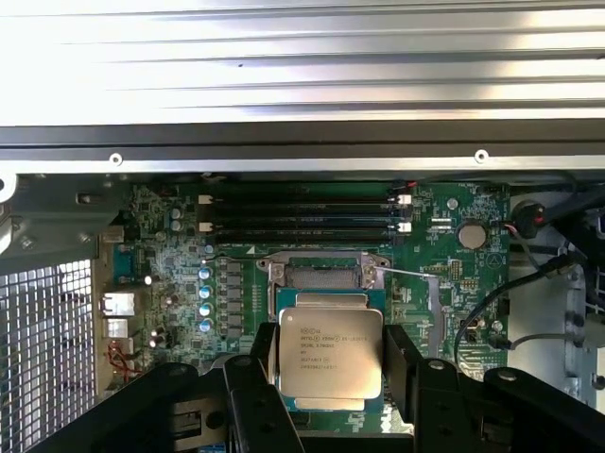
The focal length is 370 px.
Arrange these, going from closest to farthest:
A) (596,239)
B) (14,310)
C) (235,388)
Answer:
(235,388), (596,239), (14,310)

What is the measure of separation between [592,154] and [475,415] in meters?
0.104

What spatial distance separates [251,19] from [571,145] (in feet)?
0.877

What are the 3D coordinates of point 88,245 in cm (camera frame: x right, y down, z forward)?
(-14.5, 1.0, 25.2)

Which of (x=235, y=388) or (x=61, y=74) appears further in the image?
(x=61, y=74)

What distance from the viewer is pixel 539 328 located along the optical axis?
0.300m

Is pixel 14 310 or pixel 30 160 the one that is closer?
pixel 30 160

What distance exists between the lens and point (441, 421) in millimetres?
77

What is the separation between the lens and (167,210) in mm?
298

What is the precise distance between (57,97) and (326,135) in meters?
0.294

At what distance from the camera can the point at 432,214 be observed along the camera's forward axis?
0.288 metres

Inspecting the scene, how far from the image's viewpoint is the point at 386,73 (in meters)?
0.305

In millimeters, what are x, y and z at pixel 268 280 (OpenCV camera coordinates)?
(-25, 39, 289)

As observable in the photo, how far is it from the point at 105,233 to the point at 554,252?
349 mm

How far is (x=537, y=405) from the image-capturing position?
0.280 ft

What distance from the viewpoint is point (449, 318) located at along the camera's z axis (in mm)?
290

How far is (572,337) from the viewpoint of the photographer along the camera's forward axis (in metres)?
0.298

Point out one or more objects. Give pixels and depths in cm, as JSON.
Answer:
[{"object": "cpu", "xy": [329, 353], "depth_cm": 13.9}]
